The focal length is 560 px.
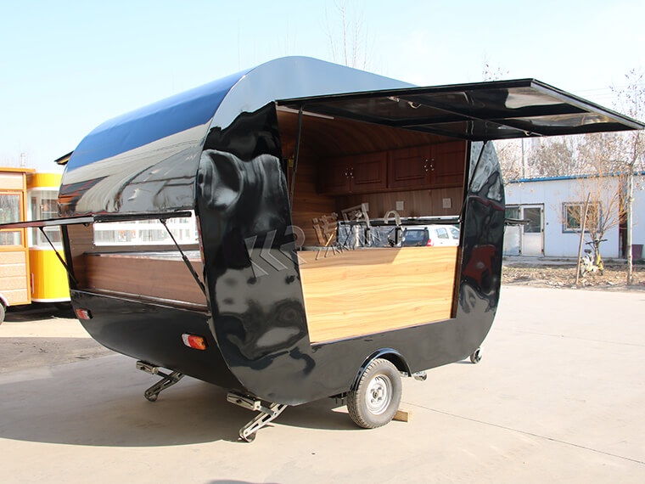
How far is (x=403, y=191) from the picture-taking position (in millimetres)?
7379

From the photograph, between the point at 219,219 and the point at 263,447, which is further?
the point at 263,447

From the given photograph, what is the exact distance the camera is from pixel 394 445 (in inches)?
170

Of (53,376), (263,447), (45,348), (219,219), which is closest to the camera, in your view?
(219,219)

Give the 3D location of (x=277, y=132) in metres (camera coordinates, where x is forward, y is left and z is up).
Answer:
(3.94, 0.32, 0.77)

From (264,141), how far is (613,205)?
53.8ft

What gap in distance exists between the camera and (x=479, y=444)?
171 inches

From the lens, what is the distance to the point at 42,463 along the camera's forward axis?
3.96 metres

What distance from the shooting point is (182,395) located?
5.66 metres

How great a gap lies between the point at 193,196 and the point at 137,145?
1081 millimetres

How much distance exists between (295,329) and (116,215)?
144 cm

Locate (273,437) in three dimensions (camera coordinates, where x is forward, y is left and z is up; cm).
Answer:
(446, 39, -155)

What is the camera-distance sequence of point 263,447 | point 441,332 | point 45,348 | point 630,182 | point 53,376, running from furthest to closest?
point 630,182 → point 45,348 → point 53,376 → point 441,332 → point 263,447

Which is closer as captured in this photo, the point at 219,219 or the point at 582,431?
the point at 219,219

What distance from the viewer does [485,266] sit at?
5.81m

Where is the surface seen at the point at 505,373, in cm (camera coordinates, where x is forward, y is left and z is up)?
(647, -210, -151)

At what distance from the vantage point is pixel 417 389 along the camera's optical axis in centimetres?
585

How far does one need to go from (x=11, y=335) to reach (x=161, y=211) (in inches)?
252

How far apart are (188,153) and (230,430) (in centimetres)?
235

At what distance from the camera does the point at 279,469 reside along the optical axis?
3.87 m

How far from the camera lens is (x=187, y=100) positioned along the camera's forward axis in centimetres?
408

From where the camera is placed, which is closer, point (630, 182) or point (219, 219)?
point (219, 219)

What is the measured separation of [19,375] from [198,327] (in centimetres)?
377
